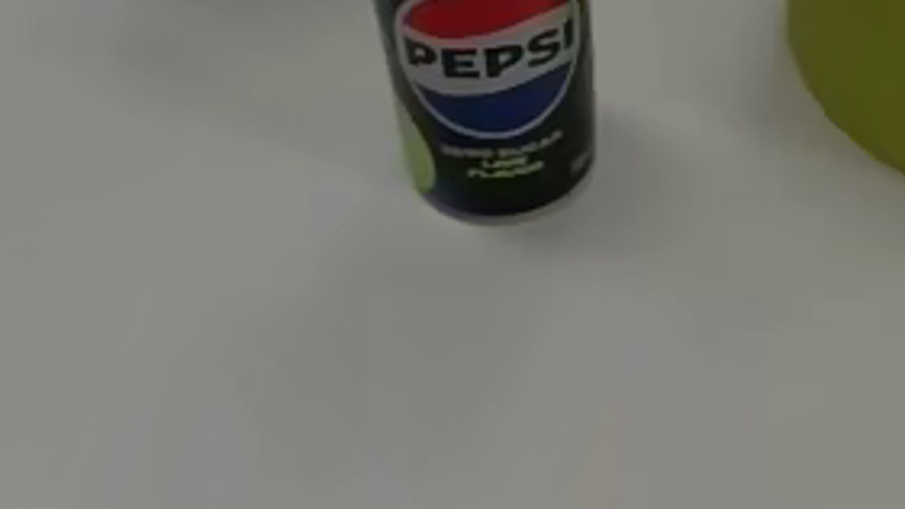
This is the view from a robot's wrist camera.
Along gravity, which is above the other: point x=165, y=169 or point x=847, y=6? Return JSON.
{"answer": "point x=847, y=6"}
